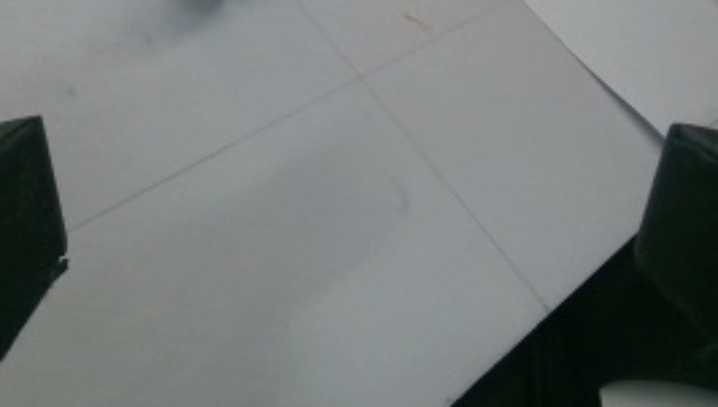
[INFO] lens-to-surface at [373, 39] distance: 22.8 cm.
[INFO] d(the surface at [9, 378], the surface at [85, 343]): 1.9 cm.
[INFO] camera-nearest of the surface at [454, 305] and the surface at [9, 378]: The surface at [9, 378].
[INFO] the surface at [85, 343] observed depth: 14.9 cm.
[INFO] camera depth of the surface at [495, 243]: 20.6 cm.
